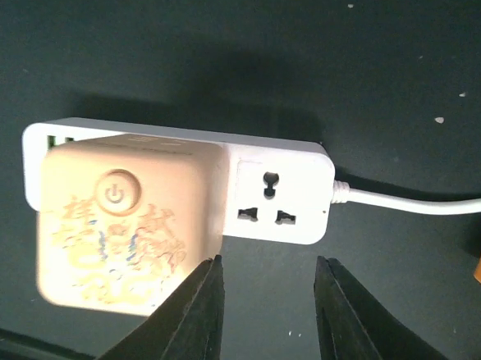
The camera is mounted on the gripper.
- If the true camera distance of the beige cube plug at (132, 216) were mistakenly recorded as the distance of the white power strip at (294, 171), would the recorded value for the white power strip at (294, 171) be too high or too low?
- too low
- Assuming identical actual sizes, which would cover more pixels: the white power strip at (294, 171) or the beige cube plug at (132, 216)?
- the beige cube plug
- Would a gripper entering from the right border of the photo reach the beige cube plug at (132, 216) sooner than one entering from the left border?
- no
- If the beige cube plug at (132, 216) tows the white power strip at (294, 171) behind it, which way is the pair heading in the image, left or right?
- left
